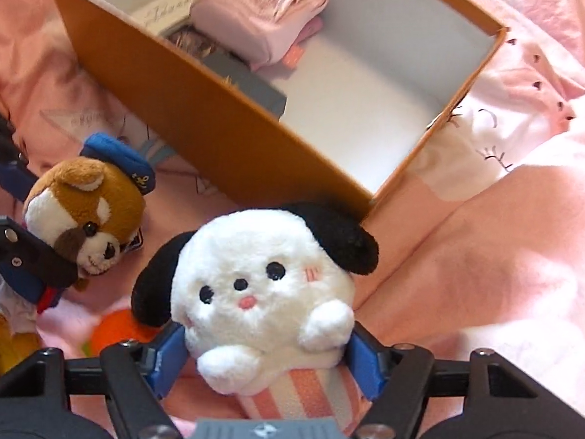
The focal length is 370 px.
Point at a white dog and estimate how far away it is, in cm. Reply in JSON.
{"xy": [262, 287], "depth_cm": 11.6}
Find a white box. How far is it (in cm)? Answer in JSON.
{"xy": [168, 7], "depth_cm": 28.7}
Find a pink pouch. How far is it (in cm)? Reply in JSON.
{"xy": [265, 13], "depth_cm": 25.9}
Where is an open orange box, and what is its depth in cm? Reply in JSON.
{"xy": [224, 124], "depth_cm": 18.1}
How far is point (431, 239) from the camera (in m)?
0.23
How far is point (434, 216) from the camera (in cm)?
26.3
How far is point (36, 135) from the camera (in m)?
0.26
